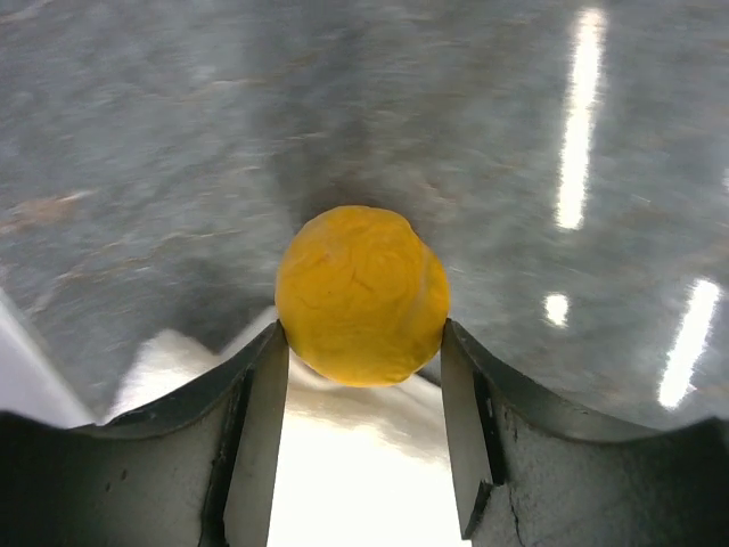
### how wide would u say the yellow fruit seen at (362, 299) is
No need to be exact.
Maybe 5cm.

